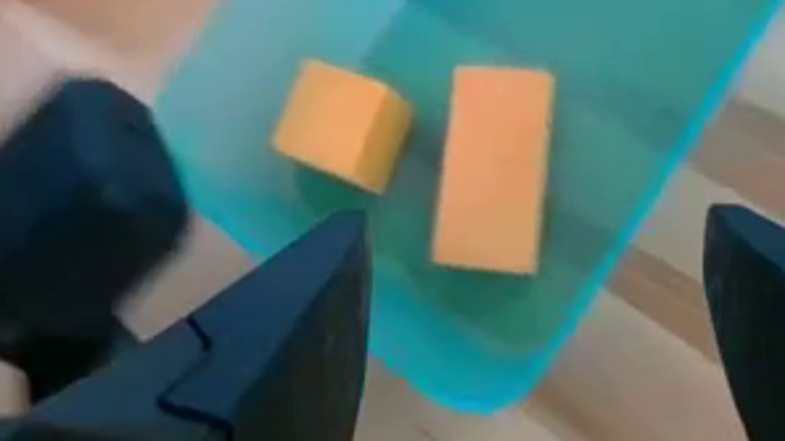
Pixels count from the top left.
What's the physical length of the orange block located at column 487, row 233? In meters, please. 0.062 meters
